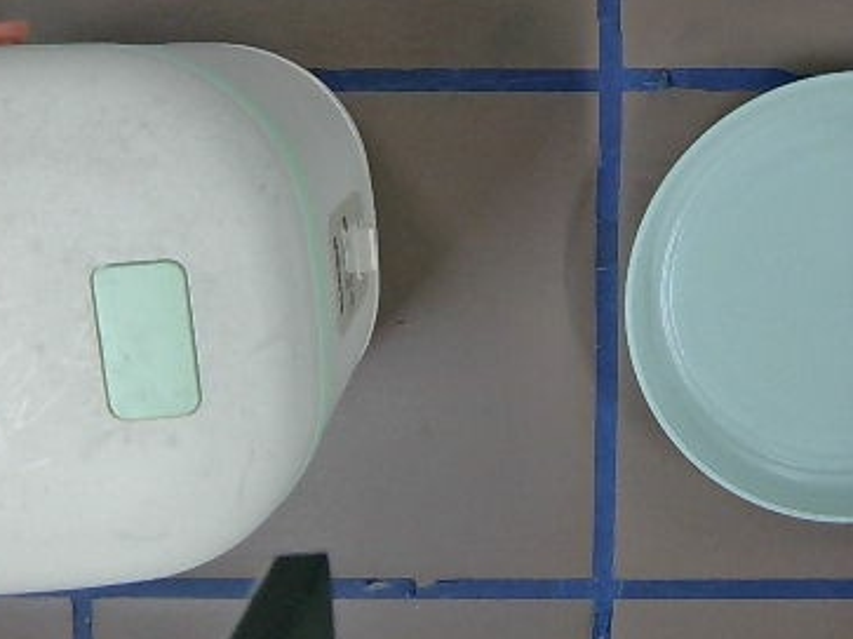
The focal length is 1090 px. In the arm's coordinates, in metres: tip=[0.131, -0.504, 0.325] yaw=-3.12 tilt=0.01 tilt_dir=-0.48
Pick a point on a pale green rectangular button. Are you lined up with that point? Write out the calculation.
Pale green rectangular button: at (144, 323)
Where the gripper would land: (608, 238)
Error right in the image ≈ -0.134 m
Error up in the image ≈ 0.006 m (measured in the arm's xy plane; from this camera angle, the point appears below the landing spot)
Image right, in the arm's axes = (cos(yaw), sin(yaw)) = (cos(-3.12), sin(-3.12)) = (-1.000, -0.022)
Image up, in the arm's axes = (-sin(yaw), cos(yaw)) = (0.022, -1.000)
Move = error right · image right + error up · image up = -0.134 · (-1.000, -0.022) + 0.006 · (0.022, -1.000) = (0.134, -0.003) m
Target = tip + move = (0.131, -0.504) + (0.134, -0.003) = (0.265, -0.507) m
Length of the move = √(0.134² + (-0.003)²) = 0.134 m
Lined up (within 0.02 m)? 0.134 ≥ 0.02, so no
